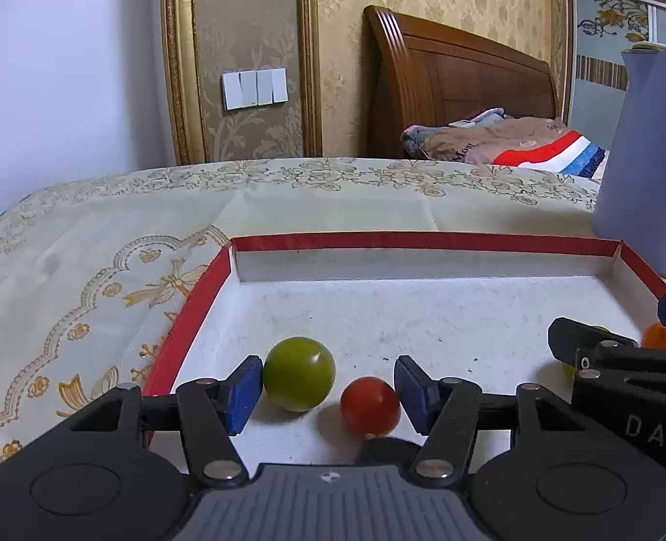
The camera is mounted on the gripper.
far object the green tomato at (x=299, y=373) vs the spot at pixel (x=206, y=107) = spot at pixel (x=206, y=107)
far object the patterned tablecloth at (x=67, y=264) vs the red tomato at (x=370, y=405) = patterned tablecloth
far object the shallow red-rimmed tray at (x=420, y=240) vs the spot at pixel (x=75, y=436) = shallow red-rimmed tray at (x=420, y=240)
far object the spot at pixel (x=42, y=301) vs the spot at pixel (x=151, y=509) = spot at pixel (x=42, y=301)
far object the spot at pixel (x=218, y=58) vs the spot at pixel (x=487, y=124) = spot at pixel (x=487, y=124)
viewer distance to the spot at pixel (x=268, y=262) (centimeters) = 24.3
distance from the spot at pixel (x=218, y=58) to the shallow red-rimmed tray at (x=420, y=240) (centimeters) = 73.3
